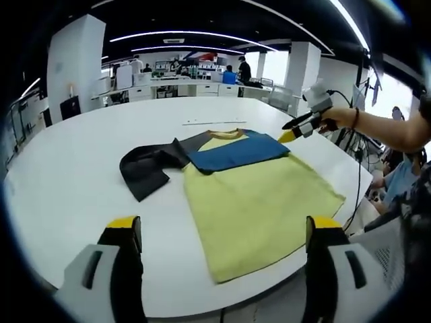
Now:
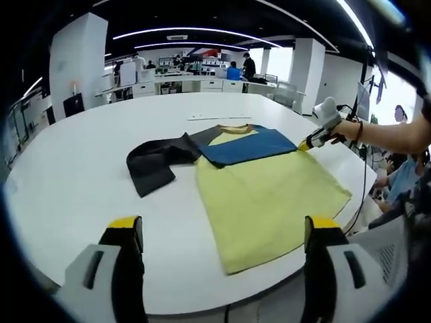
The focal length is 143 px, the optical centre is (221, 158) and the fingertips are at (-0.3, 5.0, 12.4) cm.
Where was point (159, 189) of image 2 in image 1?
[154, 192]
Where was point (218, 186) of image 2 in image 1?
[207, 193]
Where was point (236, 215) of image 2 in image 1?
[225, 223]
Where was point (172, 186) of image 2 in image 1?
[167, 188]
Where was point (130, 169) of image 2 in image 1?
[123, 175]
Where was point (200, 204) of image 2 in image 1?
[188, 212]
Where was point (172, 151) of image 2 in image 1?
[163, 155]
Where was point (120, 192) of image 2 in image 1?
[114, 196]
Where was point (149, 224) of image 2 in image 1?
[143, 228]
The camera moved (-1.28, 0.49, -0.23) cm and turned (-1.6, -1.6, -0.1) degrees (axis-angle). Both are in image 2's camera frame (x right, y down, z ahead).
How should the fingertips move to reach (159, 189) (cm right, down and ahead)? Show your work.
In image 1: (154, 192)
Lens distortion: small
Corrected for the turn = (154, 192) rotated by (1.6, 1.6, 0.1) degrees = (159, 187)
Parallax in y = 187 − 189 = -2 px, too small to triangulate
Depth by eye ≈ 26.8 cm
Right of the camera ≈ -12.8 cm
Down from the camera ≈ 6.3 cm
Offset = (right, down, depth) − fingertips = (-12.8, 6.3, 26.8) − (-0.3, 5.0, 12.4) = (-12.5, 1.3, 14.4) cm
Between the fingers? no
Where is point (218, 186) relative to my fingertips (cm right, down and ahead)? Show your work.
In image 1: (207, 193)
Lens distortion: small
Corrected for the turn = (207, 193) rotated by (1.6, 1.6, 0.1) degrees = (211, 189)
Parallax in x = 211 − 218 = -7 px, too small to triangulate
Depth by eye ≈ 28.6 cm
Right of the camera ≈ -0.7 cm
Down from the camera ≈ 5.8 cm
Offset = (right, down, depth) − fingertips = (-0.7, 5.8, 28.6) − (-0.3, 5.0, 12.4) = (-0.4, 0.8, 16.2) cm
Between the fingers? no
